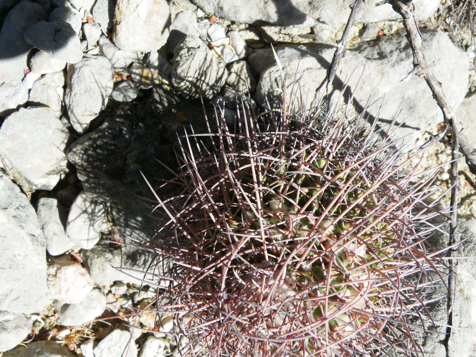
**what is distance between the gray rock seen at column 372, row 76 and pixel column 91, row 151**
7.3in

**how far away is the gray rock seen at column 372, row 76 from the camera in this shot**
9.7in

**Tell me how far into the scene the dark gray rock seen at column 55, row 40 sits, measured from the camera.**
9.5in

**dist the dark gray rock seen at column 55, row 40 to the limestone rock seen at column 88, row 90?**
1.4in

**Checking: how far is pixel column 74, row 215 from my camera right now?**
10.3in

